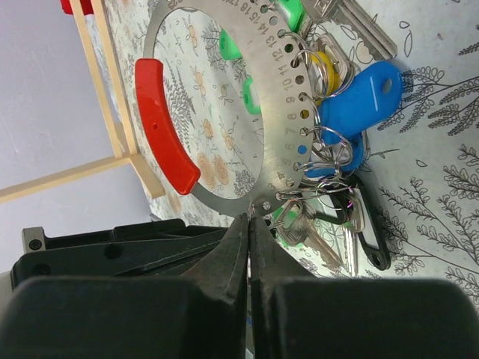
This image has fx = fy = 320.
To bring the blue tag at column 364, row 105 to the red plastic grip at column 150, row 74, should the robot move it toward the left or the right side of the image? left
Hey, can you tell me whether the blue tag is closer to the camera or farther from it than the red plastic grip? closer
Looking at this image, is the blue tag narrow enough for a gripper whose fingers open to 0.3 in? Write 1 for yes and 0 for no. 0
